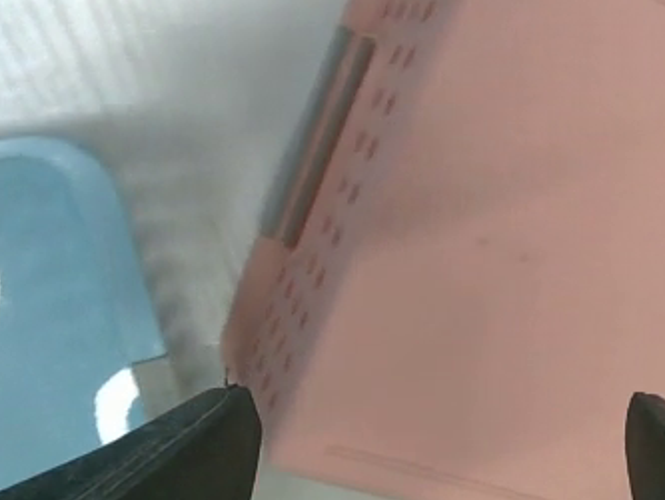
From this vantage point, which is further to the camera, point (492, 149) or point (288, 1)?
point (288, 1)

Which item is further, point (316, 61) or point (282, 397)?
point (316, 61)

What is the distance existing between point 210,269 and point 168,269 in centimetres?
1.5

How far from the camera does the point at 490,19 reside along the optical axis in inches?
8.50

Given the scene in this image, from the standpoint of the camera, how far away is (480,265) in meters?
0.233

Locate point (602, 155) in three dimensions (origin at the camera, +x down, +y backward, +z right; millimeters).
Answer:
(-29, -229, 81)

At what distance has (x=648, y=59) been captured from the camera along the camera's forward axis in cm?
22.4

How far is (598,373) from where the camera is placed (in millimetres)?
248

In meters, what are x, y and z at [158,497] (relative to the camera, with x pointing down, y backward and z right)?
(0.033, -0.106, -0.023)

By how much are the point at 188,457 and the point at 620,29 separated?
0.174 m

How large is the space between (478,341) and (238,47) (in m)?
0.135

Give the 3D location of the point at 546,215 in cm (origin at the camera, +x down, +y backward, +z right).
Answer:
(-1.1, -23.2, 6.4)

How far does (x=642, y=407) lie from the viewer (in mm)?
126

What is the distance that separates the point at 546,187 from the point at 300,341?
0.089 m

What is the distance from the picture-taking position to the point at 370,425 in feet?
0.795

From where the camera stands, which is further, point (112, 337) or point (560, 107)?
point (112, 337)

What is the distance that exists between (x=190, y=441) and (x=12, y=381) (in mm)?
213

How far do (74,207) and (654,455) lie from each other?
9.15 inches

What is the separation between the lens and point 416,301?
0.767ft

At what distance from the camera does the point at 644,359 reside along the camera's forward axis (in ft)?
0.819

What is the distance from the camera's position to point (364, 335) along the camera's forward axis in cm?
23.4
